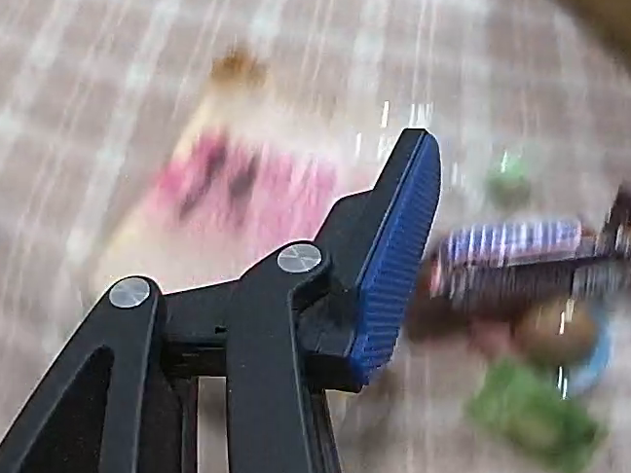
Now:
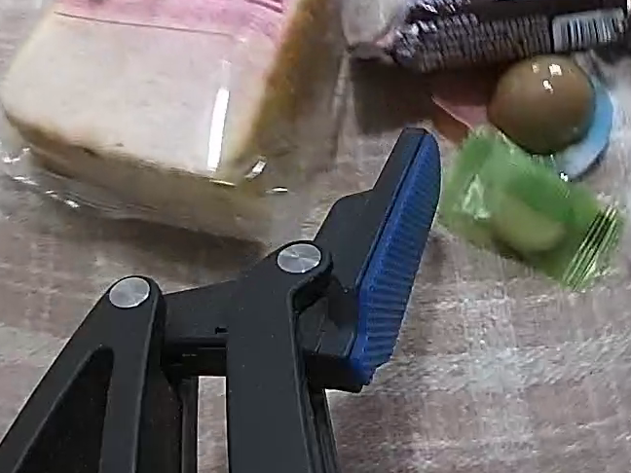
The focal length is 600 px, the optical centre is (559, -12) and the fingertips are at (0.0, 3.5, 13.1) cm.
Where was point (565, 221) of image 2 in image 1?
[563, 430]
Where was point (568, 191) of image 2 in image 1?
[568, 409]
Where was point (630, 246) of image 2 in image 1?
[612, 450]
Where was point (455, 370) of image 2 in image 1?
out of view
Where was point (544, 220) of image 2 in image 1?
[548, 429]
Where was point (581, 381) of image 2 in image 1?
out of view
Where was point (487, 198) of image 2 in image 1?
[507, 411]
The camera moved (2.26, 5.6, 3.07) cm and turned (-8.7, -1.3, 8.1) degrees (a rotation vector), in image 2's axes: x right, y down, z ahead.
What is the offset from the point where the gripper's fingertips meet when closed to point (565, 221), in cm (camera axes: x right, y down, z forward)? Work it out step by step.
In image 1: (563, 430)
Lens distortion: too large to triangulate
Depth by eye ≈ 14.3 cm
Right of the camera ≈ 0.1 cm
Down from the camera ≈ 5.9 cm
Offset = (right, down, depth) − fingertips = (0.1, 5.9, 14.3) − (0.0, 3.5, 13.1) = (0.1, 2.4, 1.2) cm
Between the fingers? no
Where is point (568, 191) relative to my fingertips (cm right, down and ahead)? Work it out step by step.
In image 1: (568, 409)
Lens distortion: too large to triangulate
Depth by eye ≈ 14.7 cm
Right of the camera ≈ 0.2 cm
Down from the camera ≈ 5.2 cm
Offset = (right, down, depth) − fingertips = (0.2, 5.2, 14.7) − (0.0, 3.5, 13.1) = (0.2, 1.7, 1.6) cm
Between the fingers? no
